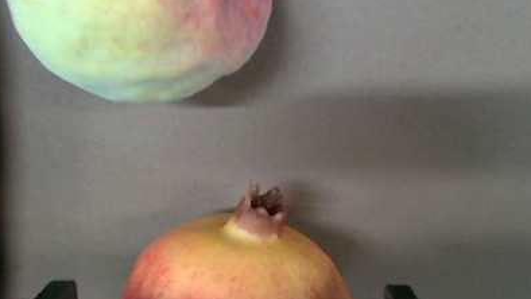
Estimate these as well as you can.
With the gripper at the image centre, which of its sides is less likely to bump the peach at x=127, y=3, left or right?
right
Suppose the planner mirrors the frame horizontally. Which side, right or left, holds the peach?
right
